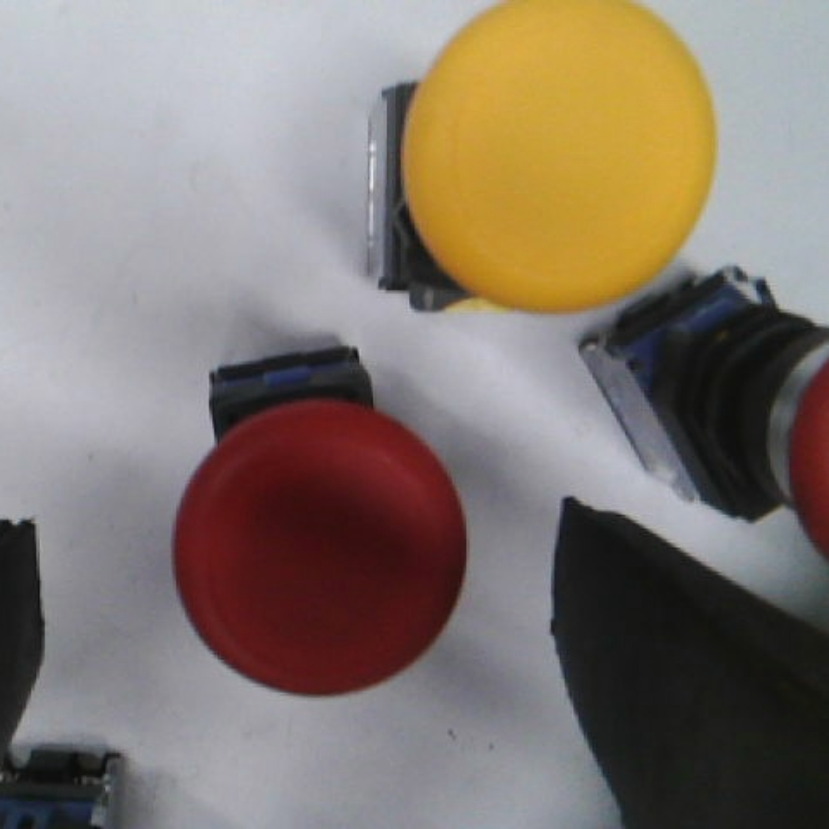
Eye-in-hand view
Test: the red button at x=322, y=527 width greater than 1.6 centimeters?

Yes.

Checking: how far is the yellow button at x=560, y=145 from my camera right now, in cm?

10.3

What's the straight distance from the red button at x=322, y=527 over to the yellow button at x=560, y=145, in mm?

55

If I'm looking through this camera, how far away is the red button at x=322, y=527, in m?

0.108

